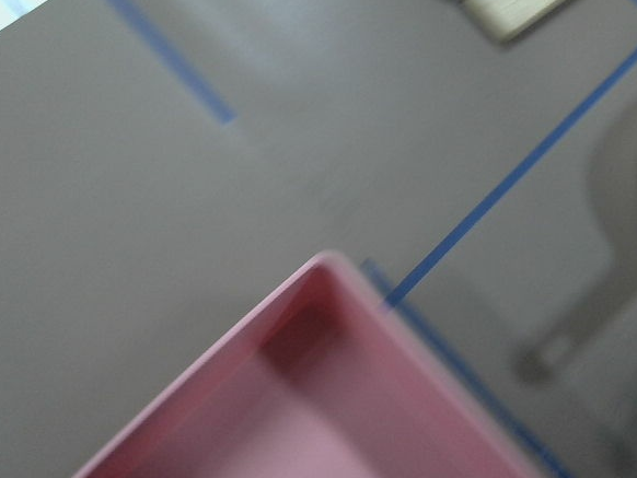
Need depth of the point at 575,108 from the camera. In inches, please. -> 18.8 in
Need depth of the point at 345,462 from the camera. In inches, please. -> 14.7 in
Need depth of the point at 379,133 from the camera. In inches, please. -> 17.8 in
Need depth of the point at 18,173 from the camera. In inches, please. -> 16.3 in
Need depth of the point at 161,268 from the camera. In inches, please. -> 15.9 in
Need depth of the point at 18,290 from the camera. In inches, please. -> 15.3 in
